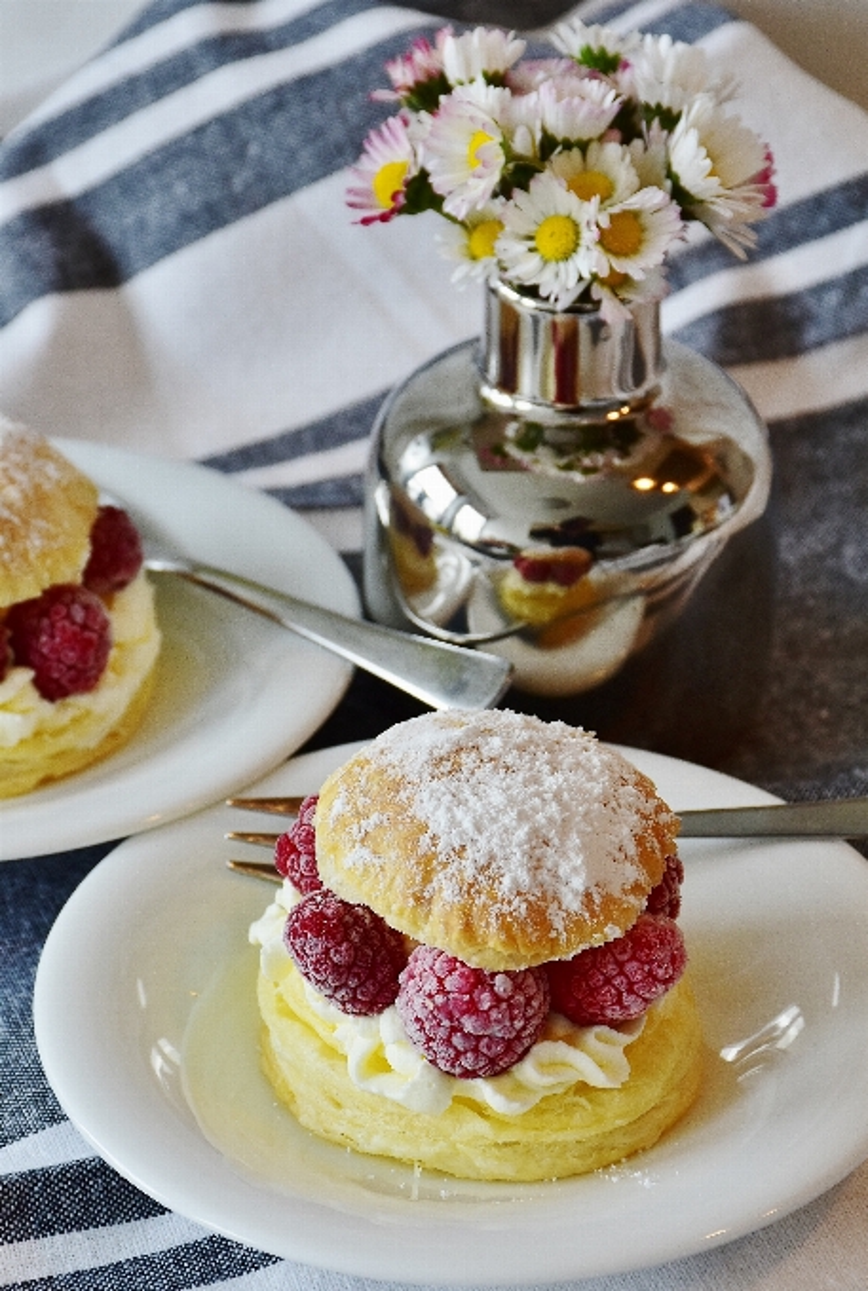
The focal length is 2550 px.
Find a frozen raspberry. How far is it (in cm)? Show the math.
Position in the image: (470, 1012)
Edge pixels: (399, 993), (540, 1031)
Apparent span = √((540 − 399)² + (1031 − 993)²) = 146 px
Actual span ≈ 2.2 cm
Distance from the camera = focal length × actual span ÷ apparent span = 2550 × 2.2 ÷ 146 = 38.4 cm
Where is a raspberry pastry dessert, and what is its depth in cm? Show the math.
Position in the image: (479, 952)
Edge pixels: (445, 712), (517, 1179)
Apparent span = √((517 − 445)² + (1179 − 712)²) = 473 px
Actual span ≈ 7.2 cm
Distance from the camera = focal length × actual span ÷ apparent span = 2550 × 7.2 ÷ 473 = 38.8 cm
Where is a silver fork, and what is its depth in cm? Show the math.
Position in the image: (354, 636)
Edge pixels: (145, 553), (502, 693)
Apparent span = √((502 − 145)² + (693 − 553)²) = 383 px
Actual span ≈ 7.3 cm
Distance from the camera = focal length × actual span ÷ apparent span = 2550 × 7.3 ÷ 383 = 48.6 cm
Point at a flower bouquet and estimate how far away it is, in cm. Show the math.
Position in the image: (565, 160)
Edge pixels: (367, 141), (770, 179)
Apparent span = √((770 − 367)² + (179 − 141)²) = 405 px
Actual span ≈ 7.2 cm
Distance from the camera = focal length × actual span ÷ apparent span = 2550 × 7.2 ÷ 405 = 45.3 cm
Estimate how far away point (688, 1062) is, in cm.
39.8
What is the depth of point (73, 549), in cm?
47.8
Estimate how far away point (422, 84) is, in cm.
47.3
